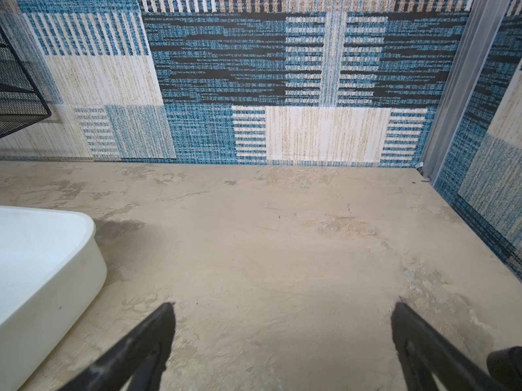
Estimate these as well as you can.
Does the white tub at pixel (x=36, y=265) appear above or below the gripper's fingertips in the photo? above
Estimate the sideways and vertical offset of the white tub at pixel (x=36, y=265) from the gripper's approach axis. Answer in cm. left by 29.0 cm, then down by 9.6 cm
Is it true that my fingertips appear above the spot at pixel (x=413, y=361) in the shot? yes
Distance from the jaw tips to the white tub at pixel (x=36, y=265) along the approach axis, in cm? 12.9 cm
